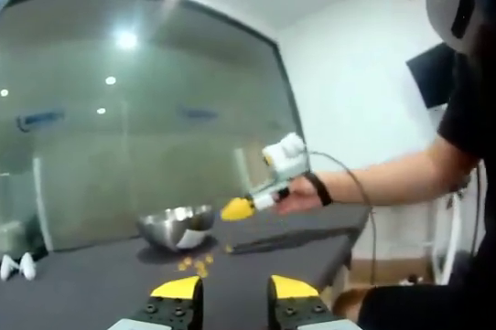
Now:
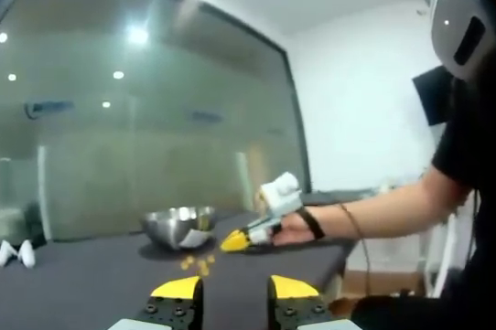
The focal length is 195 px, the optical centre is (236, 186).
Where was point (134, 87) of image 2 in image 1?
[126, 91]
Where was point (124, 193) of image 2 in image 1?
[123, 197]
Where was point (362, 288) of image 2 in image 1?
[369, 278]
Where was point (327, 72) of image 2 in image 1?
[320, 62]
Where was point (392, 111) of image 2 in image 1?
[388, 96]
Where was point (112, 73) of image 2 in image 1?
[104, 79]
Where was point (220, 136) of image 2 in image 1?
[215, 133]
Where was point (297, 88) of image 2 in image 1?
[291, 80]
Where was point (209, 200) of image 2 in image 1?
[207, 198]
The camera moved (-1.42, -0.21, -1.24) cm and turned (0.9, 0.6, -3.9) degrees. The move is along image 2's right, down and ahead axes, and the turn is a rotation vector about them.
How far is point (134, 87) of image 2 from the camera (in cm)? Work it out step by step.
In image 1: (126, 91)
Lens distortion: too large to triangulate
Depth ≈ 72.1 cm
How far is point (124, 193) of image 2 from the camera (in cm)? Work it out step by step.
In image 1: (123, 197)
Lens distortion: too large to triangulate
Depth ≈ 70.9 cm
